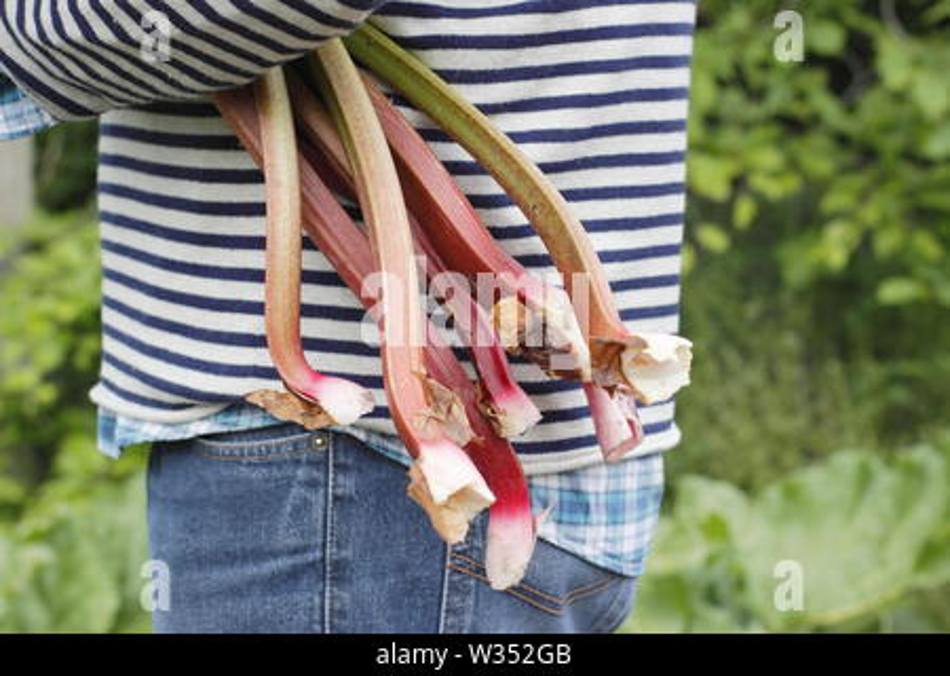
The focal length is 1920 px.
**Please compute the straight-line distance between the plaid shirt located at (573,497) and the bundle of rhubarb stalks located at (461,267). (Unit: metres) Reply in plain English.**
The bundle of rhubarb stalks located at (461,267) lies at a distance from the plaid shirt located at (573,497) of about 0.20 metres.

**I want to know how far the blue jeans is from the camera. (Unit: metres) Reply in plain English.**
From the viewpoint of this photo, the blue jeans are 1.29 metres away.

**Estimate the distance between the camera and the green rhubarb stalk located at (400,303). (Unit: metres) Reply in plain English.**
The camera sees the green rhubarb stalk located at (400,303) at a depth of 1.17 metres.

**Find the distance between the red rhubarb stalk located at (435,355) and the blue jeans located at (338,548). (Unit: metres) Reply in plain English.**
The distance separating the red rhubarb stalk located at (435,355) and the blue jeans located at (338,548) is roughly 0.17 metres.

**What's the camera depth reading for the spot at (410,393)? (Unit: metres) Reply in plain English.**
The range from the camera to the spot at (410,393) is 1.13 metres.

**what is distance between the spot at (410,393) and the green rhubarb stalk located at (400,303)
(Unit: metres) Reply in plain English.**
The distance of the spot at (410,393) from the green rhubarb stalk located at (400,303) is about 0.06 metres.

